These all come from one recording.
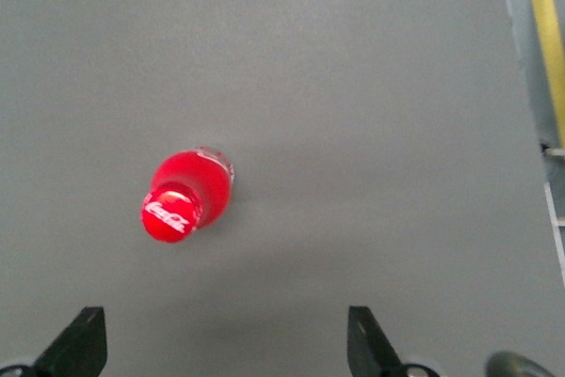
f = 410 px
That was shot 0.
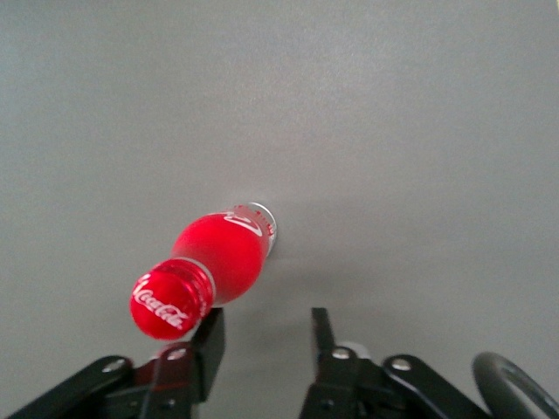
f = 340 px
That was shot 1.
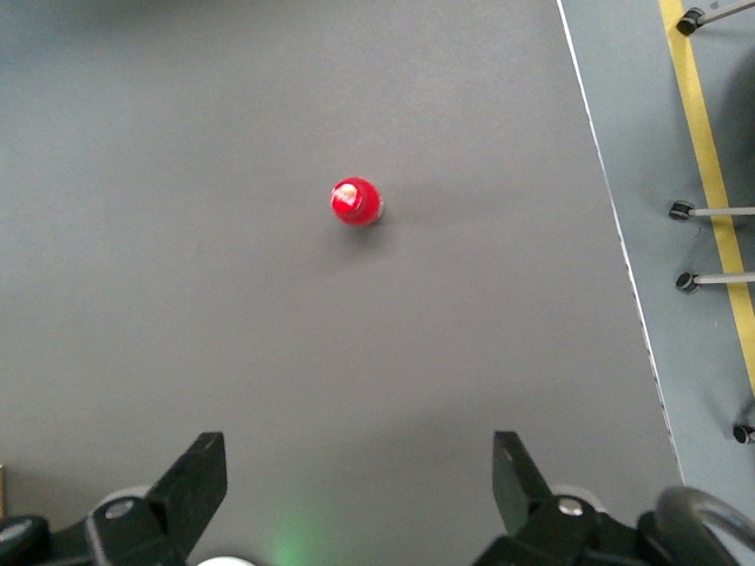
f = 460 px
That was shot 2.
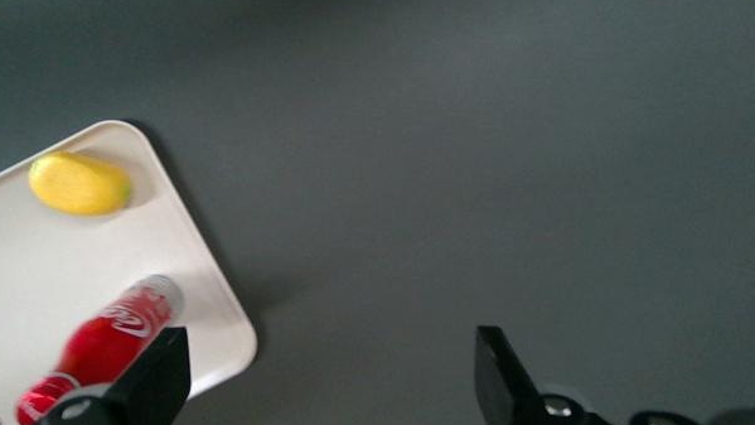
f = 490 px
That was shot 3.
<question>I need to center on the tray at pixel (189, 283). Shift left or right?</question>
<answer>left</answer>
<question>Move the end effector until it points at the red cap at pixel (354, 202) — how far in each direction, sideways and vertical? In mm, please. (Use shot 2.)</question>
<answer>left by 20 mm; up by 95 mm</answer>
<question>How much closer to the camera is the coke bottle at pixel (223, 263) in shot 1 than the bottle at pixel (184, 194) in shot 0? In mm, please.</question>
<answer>42 mm</answer>
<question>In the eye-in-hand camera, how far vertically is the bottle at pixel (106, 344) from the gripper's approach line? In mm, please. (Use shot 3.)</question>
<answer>down by 85 mm</answer>
